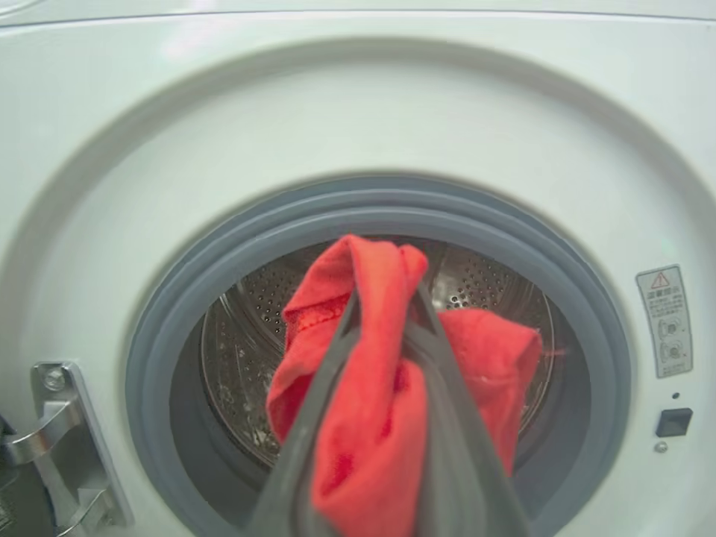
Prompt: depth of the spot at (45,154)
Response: 7.5 inches

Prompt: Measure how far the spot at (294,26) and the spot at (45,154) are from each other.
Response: 5.5 inches

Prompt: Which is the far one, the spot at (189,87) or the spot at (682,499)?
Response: the spot at (682,499)

